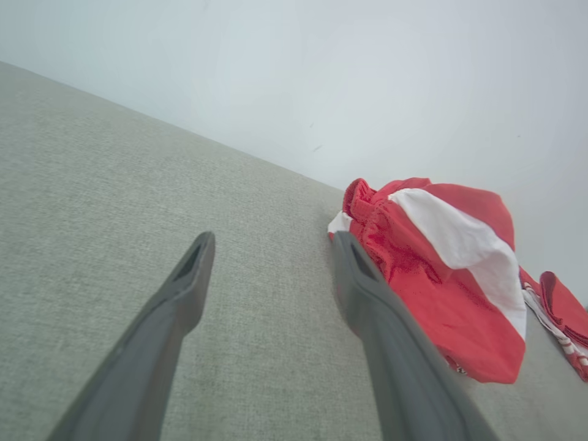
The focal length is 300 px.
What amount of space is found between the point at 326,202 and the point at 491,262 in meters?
0.218

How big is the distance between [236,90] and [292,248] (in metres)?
0.351

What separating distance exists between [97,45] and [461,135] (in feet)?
2.198

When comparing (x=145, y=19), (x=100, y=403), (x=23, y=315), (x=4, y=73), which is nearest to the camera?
(x=100, y=403)

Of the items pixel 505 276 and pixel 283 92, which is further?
pixel 283 92

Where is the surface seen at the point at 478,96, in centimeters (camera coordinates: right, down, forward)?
(34.4, -23.1, 57.9)

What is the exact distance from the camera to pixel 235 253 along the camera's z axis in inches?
9.11

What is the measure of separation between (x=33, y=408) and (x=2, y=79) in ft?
1.109

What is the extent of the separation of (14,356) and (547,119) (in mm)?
865

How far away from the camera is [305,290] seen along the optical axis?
0.787ft

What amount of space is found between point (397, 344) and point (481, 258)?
0.165 meters

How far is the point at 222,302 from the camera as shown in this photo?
0.193 m

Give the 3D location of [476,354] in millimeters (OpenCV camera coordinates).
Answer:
(125, 92, 205)

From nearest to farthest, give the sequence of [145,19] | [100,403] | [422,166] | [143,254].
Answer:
[100,403], [143,254], [145,19], [422,166]

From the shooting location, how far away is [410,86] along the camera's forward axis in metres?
0.547

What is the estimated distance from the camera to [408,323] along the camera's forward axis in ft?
0.238

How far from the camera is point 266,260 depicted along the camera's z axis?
243 mm

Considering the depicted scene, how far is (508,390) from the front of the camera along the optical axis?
28.0 cm

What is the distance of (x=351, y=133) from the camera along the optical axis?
58.1 cm

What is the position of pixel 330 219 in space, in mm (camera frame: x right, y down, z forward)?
(43, -1, 358)

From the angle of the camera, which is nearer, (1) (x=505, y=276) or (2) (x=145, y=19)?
(1) (x=505, y=276)

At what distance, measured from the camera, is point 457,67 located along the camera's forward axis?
542mm

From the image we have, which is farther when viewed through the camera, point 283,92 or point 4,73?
point 283,92
